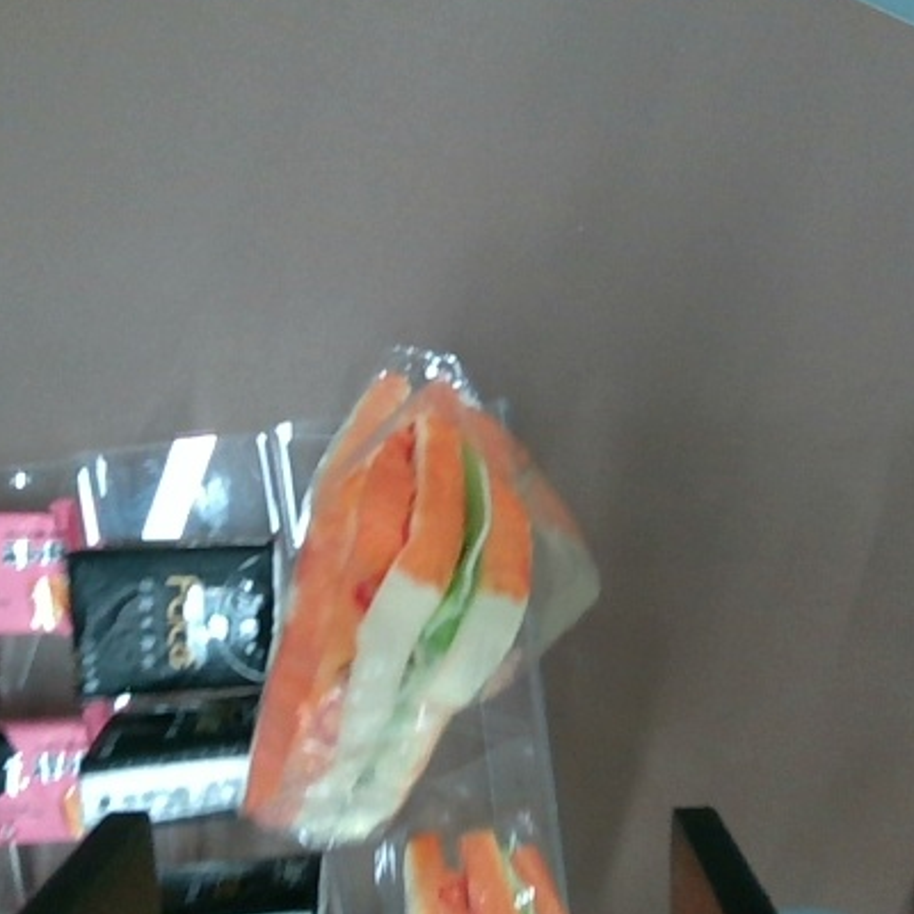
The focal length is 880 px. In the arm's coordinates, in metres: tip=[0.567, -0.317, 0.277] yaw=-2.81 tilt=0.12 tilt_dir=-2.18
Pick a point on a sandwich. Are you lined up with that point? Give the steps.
Sandwich: at (401, 608)
Going straight down, the gripper lands at: (413, 720)
Error right in the image ~ -0.002 m
Error up in the image ~ 0.031 m
Image right, in the arm's axes = (cos(yaw), sin(yaw)) = (cos(-2.81), sin(-2.81)) = (-0.946, -0.326)
Image up, in the arm's axes = (-sin(yaw), cos(yaw)) = (0.326, -0.946)
Move = error right * image right + error up * image up = -0.002 * (-0.946, -0.326) + 0.031 * (0.326, -0.946) = (0.012, -0.029) m
Target = tip + move = (0.567, -0.317) + (0.012, -0.029) = (0.579, -0.346) m
Length of the move = sqrt(0.012**2 + (-0.029)**2) = 0.031 m
Lined up (within 0.02 m)? 0.031 >= 0.02, so no
